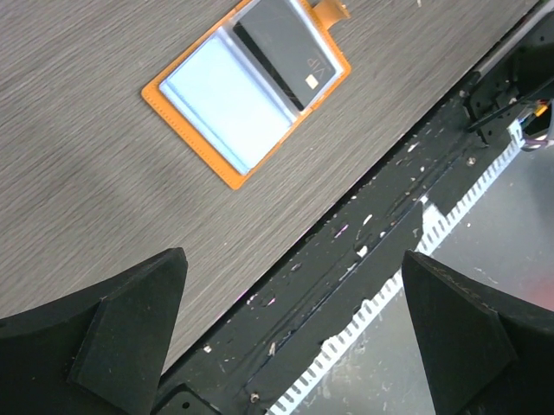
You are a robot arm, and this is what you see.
Tell me: the point at <467, 166> or the point at <248, 188>, which is nearer the camera?
Answer: The point at <248, 188>
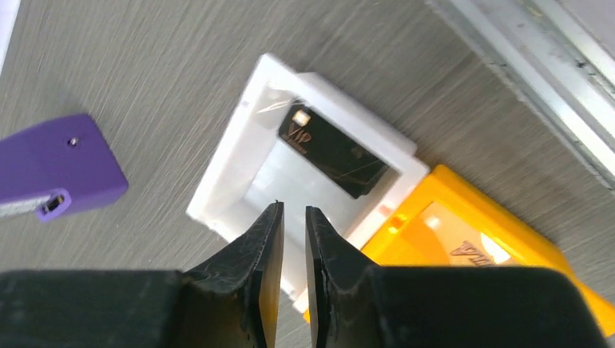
Tell me: the point at <293, 248> or the point at <90, 120>, which is nearer the camera?
Answer: The point at <293, 248>
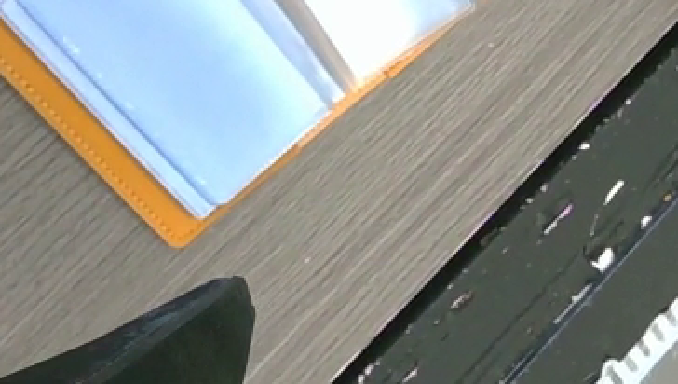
Tell me: the point at <427, 248> or the point at <108, 219>, which is nearer the camera?
Answer: The point at <108, 219>
